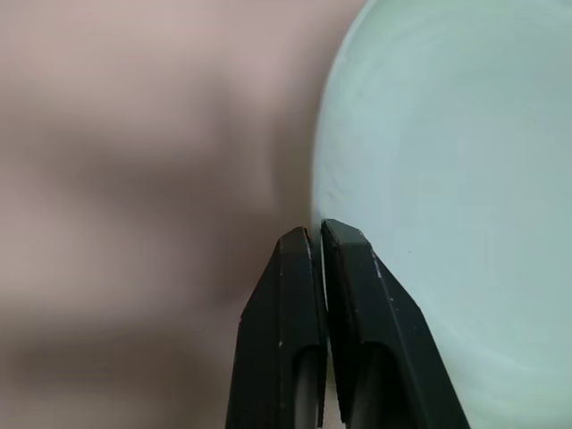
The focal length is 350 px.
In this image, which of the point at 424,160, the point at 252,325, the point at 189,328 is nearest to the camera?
the point at 252,325

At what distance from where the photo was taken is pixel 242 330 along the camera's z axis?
6.3 cm

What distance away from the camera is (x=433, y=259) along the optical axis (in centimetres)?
11.8

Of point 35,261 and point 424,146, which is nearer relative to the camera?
point 35,261

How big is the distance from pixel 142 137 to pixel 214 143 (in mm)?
20

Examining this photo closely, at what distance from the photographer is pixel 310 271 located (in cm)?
7.2

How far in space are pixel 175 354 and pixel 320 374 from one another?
39mm

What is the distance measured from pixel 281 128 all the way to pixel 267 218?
31mm

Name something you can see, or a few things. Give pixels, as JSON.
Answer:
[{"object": "green plate", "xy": [447, 180]}]

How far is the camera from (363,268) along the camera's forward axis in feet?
0.235

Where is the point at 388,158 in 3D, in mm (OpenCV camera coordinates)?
(35, -19, 117)

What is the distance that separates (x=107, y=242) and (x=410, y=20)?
11.8 centimetres

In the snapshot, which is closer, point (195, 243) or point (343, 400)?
point (343, 400)

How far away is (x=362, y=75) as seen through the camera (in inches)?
4.43

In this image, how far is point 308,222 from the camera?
10.7cm

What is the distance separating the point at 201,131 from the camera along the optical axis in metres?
0.107

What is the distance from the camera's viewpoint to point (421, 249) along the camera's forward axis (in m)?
0.117

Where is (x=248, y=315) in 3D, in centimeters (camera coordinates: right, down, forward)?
(-0.6, 1.9, 6.5)
